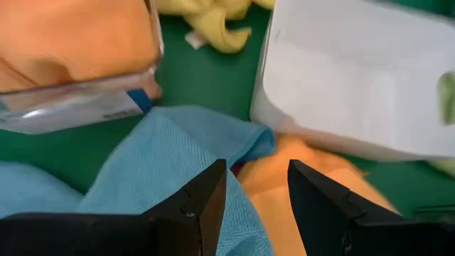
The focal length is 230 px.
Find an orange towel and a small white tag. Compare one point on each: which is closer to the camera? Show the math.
Orange towel: at (263, 175), depth: about 20.3 cm
Small white tag: at (195, 39), depth: about 26.8 cm
Depths: 20.3 < 26.8
Closer: orange towel
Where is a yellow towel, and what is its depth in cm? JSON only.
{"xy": [206, 13], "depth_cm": 24.5}
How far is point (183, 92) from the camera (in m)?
0.26
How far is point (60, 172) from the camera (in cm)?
21.4
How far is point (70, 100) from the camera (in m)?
0.14
